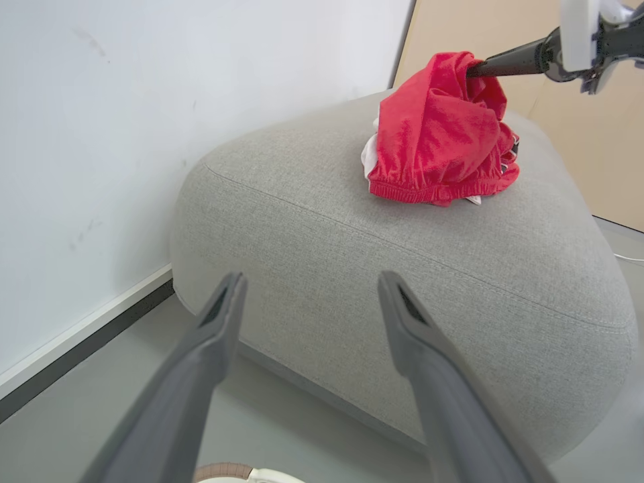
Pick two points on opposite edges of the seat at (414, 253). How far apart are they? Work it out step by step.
True size: about 51.2 cm
Opposite edges: (222, 145), (627, 374)
Apparent size = sqrt((627 - 222)^2 + (374 - 145)^2) = 465 px
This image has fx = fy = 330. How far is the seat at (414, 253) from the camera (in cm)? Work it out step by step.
Distance from the camera = focal length * true size / apparent size = 330 * 51.2 / 465 = 36.3 cm
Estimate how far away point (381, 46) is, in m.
1.137
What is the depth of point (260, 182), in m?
0.386
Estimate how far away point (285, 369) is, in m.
0.459
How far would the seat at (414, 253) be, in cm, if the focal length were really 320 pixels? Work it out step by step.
Distance from the camera = focal length * true size / apparent size = 320 * 51.2 / 465 = 35.2 cm
